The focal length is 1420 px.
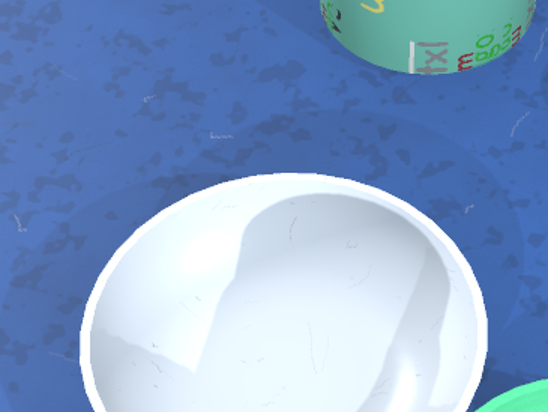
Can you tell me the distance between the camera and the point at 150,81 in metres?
0.549

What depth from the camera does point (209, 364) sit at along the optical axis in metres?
0.460

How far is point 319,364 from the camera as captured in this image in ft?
1.500

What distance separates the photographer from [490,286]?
0.478 m

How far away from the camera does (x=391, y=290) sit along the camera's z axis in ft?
1.535
